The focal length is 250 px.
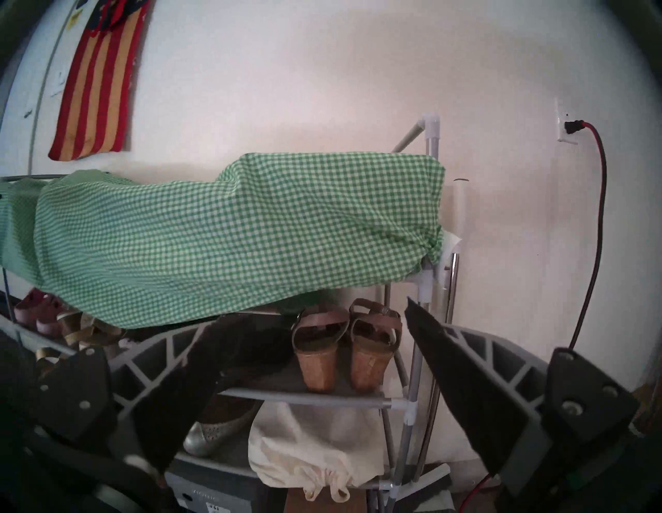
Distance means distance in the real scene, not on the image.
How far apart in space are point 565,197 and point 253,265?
72.5cm

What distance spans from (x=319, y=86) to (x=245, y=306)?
0.508 m

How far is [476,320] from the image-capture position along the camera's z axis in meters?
0.580

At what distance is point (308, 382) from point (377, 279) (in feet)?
0.618

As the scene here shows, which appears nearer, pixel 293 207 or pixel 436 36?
pixel 293 207

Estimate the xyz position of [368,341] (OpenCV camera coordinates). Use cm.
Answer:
(5.5, 12.3, 33.5)

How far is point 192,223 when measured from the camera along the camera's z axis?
236 millimetres

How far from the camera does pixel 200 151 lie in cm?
58.0

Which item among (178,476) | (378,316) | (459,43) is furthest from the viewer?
(459,43)

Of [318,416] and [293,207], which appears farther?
[318,416]

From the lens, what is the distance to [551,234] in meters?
0.535

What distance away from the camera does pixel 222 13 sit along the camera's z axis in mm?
526

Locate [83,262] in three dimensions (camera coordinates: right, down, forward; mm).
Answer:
(-311, 14, 270)

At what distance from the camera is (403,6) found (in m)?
0.490

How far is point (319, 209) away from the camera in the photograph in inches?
9.42

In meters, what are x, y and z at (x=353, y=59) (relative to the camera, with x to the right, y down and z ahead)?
(0.058, -0.433, 0.521)

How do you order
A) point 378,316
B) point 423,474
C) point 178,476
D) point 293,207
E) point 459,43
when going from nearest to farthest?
point 293,207, point 378,316, point 178,476, point 459,43, point 423,474

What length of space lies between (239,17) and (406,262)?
72.2 cm

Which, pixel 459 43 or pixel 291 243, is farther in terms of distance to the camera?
pixel 459 43

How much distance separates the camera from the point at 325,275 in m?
0.249

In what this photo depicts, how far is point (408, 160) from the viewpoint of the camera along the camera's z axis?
0.789 feet

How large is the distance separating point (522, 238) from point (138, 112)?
1.025 m

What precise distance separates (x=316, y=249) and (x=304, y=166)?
0.268ft
